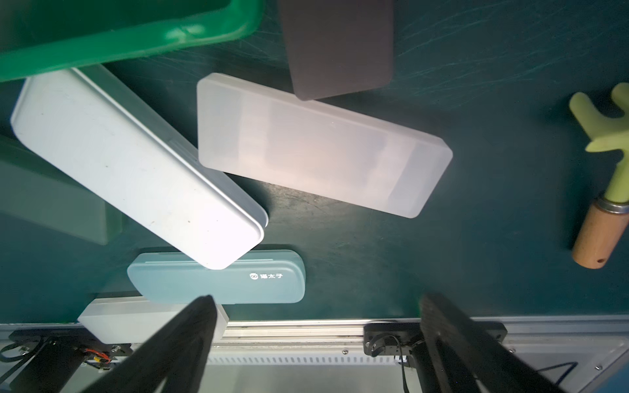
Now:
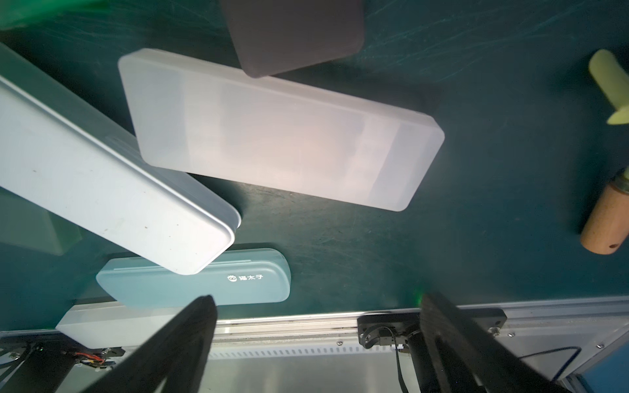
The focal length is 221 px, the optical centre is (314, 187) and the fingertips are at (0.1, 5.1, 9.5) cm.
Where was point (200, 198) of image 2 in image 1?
[238, 198]
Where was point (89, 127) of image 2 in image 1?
[158, 132]
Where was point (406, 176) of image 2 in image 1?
[418, 187]
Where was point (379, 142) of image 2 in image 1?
[398, 157]
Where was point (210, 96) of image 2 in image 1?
[264, 113]
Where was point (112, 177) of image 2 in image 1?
[169, 175]
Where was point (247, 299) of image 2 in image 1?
[264, 298]
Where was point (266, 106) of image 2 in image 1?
[308, 123]
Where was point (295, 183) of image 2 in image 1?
[323, 189]
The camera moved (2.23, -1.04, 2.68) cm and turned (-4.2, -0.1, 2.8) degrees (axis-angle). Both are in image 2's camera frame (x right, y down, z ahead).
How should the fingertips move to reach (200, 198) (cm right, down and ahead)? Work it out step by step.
Same point in image 1: (238, 198)
Lens distortion: small
Corrected for the turn = (238, 198) rotated by (4.2, 0.1, -2.8) degrees = (239, 185)
Disparity in x = 239 − 200 = 39 px
Pixels from centre = 239 − 314 = -75 px
Depth = (focal length × move right − pixels from centre × move ahead) / disparity = (221 × 2.23 − (-75) × 2.68) / 39 = (492.83 − (-201)) / 39 = 693.83 / 39 = 17.8 cm
Right of the camera = (x − centre x) × depth / focal length = (200 − 314) × 17.8 / 221 = -9.2 cm
Down from the camera = (y − centre y) × depth / focal length = (198 − 187) × 17.8 / 221 = 0.9 cm
From the fingertips = (right, down, depth) − fingertips = (-9.2, 0.9, 17.8) − (0.1, 5.1, 9.5) = (-9.3, -4.2, 8.3) cm
Would the fingertips close on that exact spot? no
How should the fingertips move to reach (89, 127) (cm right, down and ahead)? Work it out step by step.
Same point in image 1: (158, 132)
Lens distortion: small
Corrected for the turn = (158, 132) rotated by (4.2, 0.1, -2.8) degrees = (153, 122)
Disparity in x = 153 − 89 = 64 px
Pixels from centre = 153 − 314 = -161 px
Depth = (focal length × move right − pixels from centre × move ahead) / disparity = (221 × 2.23 − (-161) × 2.68) / 64 = (492.83 − (-431.48)) / 64 = 924.31 / 64 = 14.4 cm
Right of the camera ≈ -14.7 cm
Down from the camera ≈ -3.6 cm
From the fingertips = (right, down, depth) − fingertips = (-14.7, -3.6, 14.4) − (0.1, 5.1, 9.5) = (-14.8, -8.7, 4.9) cm
Would the fingertips close on that exact spot? no
